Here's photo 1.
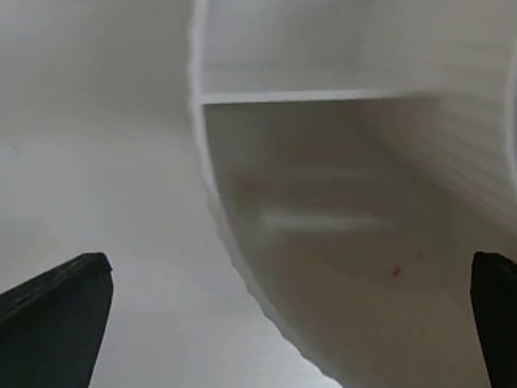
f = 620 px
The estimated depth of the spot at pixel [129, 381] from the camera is 21.9 cm.
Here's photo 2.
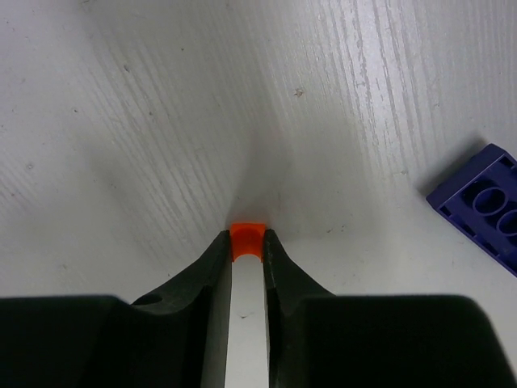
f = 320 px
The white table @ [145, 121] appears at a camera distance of 12.8 cm.
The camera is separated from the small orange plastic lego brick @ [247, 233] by 14.7 cm.
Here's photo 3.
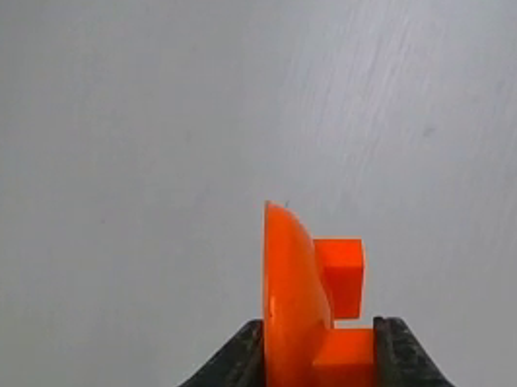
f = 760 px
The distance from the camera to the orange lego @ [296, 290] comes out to 13.4 cm.
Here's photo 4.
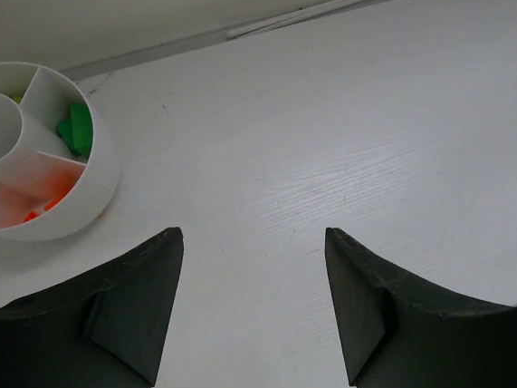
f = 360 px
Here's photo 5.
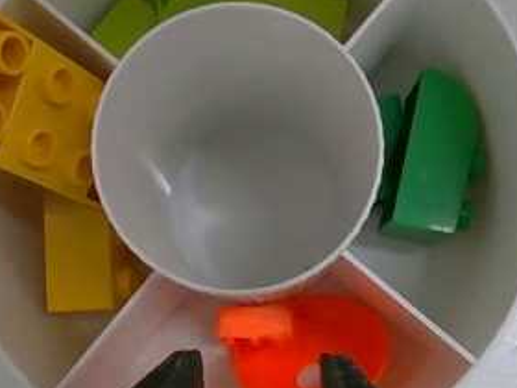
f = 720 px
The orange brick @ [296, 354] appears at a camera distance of 20.9 cm.
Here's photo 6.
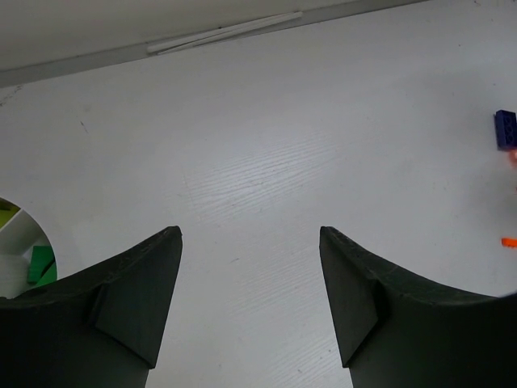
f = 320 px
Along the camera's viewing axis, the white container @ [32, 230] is 27.1 cm out.
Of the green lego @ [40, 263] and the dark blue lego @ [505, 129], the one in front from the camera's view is the green lego.
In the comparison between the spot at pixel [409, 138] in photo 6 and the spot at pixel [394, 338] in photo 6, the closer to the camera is the spot at pixel [394, 338] in photo 6.
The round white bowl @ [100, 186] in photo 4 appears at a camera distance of 32.0 cm.
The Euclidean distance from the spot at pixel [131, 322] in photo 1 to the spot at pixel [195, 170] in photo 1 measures 5.8 cm.
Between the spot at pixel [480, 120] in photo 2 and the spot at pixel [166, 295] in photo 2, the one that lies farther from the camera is the spot at pixel [480, 120] in photo 2.
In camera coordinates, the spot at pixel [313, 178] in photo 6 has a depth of 41.7 cm.
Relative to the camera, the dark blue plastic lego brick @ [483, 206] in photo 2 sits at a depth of 12.9 cm.
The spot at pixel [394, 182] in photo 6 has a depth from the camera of 44.7 cm.
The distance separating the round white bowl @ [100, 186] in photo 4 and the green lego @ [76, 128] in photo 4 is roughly 6.2 cm.
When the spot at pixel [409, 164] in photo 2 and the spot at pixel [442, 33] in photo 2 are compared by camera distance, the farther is the spot at pixel [409, 164] in photo 2.
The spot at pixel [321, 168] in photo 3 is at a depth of 38.6 cm.
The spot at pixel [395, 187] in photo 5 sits 21.3 cm from the camera.
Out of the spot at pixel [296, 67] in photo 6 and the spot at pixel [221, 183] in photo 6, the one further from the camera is the spot at pixel [296, 67] in photo 6.
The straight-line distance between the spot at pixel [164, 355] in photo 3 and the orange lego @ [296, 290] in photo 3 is 27.5 cm.
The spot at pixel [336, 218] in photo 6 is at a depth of 41.3 cm.
